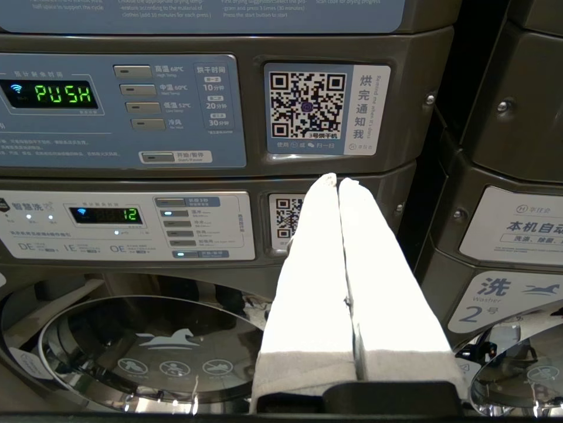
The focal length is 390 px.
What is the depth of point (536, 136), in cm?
34.6
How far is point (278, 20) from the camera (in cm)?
27.2
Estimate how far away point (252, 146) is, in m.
0.346
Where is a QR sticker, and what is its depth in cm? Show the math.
Location: (305, 93)
Edges: (270, 104), (344, 106)
Apparent size = √((344 − 270)² + (106 − 104)²) = 74 px
Physical size ≈ 6.1 cm
Distance from the camera = focal length × physical size ÷ apparent size = 390 × 6.1 ÷ 74 = 32.1 cm
